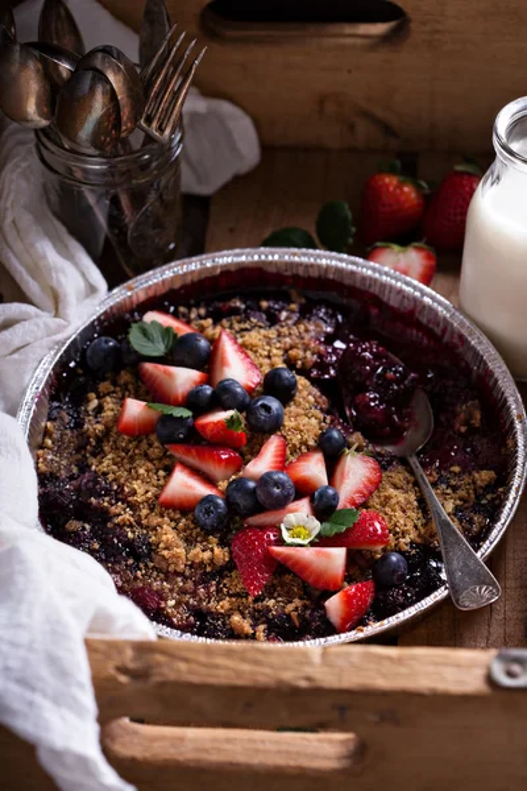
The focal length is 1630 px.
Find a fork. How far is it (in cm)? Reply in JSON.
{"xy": [167, 87], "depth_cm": 80.6}
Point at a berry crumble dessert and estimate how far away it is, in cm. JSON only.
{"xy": [266, 462], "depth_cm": 75.0}
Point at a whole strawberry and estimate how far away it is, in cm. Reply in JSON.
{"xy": [451, 207], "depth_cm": 87.2}
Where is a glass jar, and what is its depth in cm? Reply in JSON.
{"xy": [117, 202], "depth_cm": 84.0}
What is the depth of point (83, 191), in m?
0.841
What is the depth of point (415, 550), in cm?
73.5
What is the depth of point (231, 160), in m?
0.924
